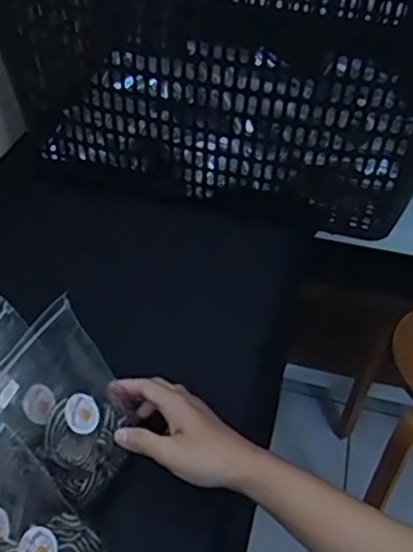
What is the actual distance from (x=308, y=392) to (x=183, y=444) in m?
1.196

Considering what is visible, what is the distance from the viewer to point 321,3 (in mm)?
543

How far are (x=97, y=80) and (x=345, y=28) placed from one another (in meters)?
0.257

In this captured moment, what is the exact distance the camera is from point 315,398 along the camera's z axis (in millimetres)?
1625

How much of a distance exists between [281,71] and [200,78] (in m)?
0.082

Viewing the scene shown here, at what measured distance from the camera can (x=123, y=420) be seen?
0.514m

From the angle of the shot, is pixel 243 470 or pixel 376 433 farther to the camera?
pixel 376 433

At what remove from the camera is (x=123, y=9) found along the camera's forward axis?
23.87 inches

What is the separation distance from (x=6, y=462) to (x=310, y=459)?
127.5cm

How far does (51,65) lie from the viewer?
0.675m

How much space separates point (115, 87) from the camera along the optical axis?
66.9 centimetres

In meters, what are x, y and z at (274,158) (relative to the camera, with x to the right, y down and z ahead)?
(0.073, -0.126, 0.696)

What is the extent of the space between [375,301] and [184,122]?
1026 mm

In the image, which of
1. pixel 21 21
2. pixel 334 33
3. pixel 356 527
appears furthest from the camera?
pixel 21 21

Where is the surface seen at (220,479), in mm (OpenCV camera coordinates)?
(10, 141, 460)

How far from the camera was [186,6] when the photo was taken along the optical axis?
23.29 inches

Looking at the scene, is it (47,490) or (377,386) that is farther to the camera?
(377,386)

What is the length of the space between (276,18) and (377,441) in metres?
1.248

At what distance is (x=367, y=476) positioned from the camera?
1.598 metres

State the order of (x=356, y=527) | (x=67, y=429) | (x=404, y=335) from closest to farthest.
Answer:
(x=356, y=527), (x=67, y=429), (x=404, y=335)

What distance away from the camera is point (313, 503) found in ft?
1.438

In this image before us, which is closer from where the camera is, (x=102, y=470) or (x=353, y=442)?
(x=102, y=470)

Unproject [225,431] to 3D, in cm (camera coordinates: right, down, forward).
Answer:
(1.4, 11.4, 48.2)
